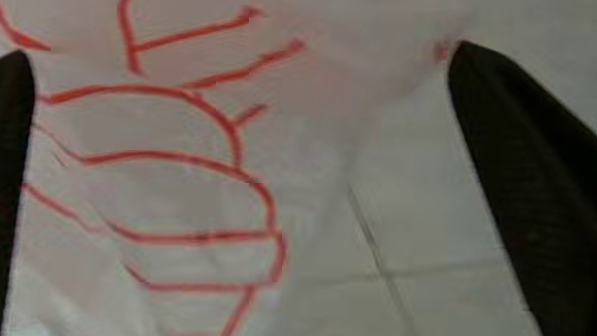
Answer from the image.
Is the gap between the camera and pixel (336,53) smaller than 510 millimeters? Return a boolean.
True
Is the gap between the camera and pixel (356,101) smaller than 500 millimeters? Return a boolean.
True
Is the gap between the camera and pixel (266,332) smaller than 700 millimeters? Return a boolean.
True
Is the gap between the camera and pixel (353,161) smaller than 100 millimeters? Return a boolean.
False
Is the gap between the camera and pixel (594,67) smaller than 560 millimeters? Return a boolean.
True
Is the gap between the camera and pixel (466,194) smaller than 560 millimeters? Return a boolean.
True
